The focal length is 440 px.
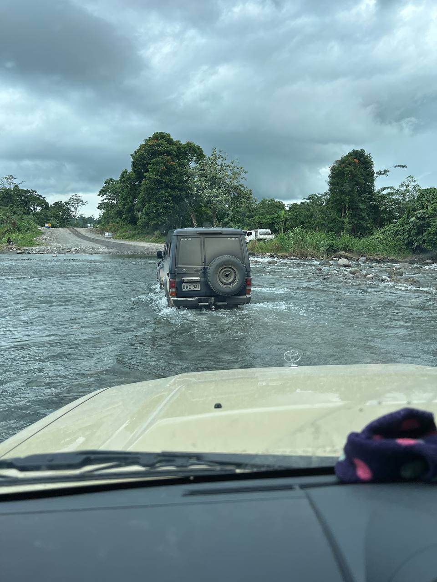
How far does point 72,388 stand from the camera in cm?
551

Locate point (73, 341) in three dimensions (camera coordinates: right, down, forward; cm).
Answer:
(-262, 91, 797)

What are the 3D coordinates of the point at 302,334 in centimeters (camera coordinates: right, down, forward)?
(163, 84, 857)

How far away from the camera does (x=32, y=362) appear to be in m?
6.66

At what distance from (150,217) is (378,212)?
24.7 metres

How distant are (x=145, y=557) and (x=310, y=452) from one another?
0.85m

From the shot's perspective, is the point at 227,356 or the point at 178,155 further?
the point at 178,155

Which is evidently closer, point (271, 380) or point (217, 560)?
point (217, 560)

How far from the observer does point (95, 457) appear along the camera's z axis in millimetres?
1754

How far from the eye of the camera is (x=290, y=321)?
9867mm

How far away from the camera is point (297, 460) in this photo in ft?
5.80

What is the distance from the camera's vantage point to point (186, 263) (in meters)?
10.2

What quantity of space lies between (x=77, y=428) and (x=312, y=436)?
4.26ft

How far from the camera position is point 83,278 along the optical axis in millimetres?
19312

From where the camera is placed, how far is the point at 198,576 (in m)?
1.16

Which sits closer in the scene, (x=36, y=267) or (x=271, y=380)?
(x=271, y=380)

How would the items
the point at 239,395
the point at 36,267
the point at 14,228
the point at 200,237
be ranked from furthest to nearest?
the point at 14,228 > the point at 36,267 > the point at 200,237 > the point at 239,395

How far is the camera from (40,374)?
6051 mm

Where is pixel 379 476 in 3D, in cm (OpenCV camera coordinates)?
(58, 67, 159)

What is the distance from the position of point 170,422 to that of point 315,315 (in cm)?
876

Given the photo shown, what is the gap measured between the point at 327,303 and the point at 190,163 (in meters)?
44.8

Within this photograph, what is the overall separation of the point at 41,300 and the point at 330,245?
22.7m

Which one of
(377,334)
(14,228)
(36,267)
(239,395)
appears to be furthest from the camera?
(14,228)
